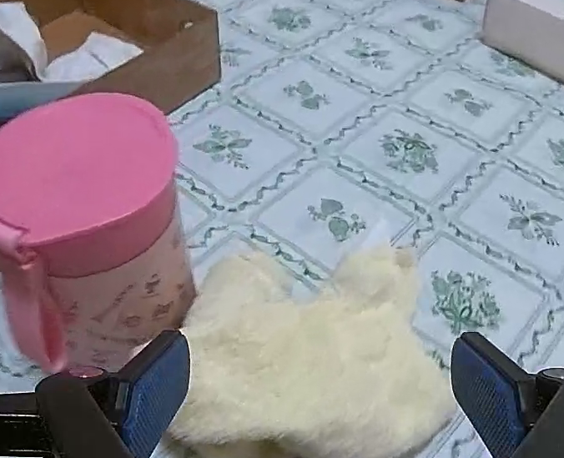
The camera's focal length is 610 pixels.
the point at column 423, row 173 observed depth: 0.43 m.
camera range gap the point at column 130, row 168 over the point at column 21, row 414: 0.16 m.
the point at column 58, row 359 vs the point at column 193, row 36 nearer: The point at column 58, row 359.
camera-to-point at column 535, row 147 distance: 0.45 m.
